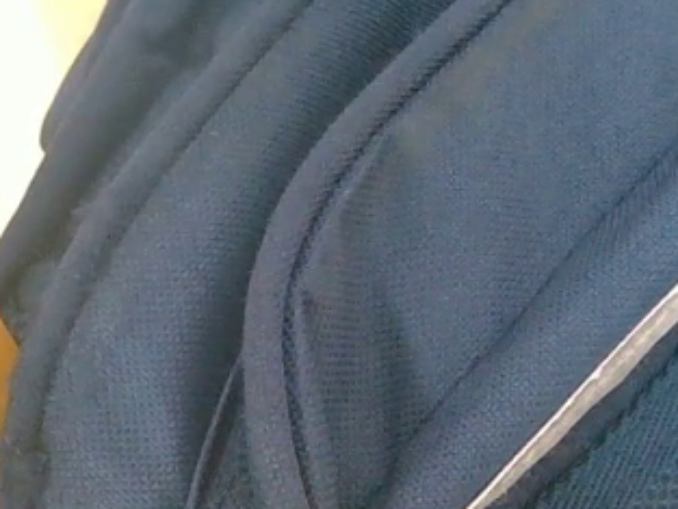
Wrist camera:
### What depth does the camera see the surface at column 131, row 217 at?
11.7 cm

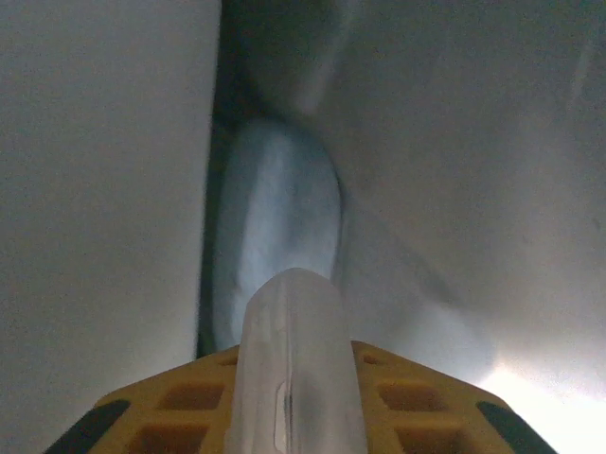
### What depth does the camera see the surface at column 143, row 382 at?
7.0 cm

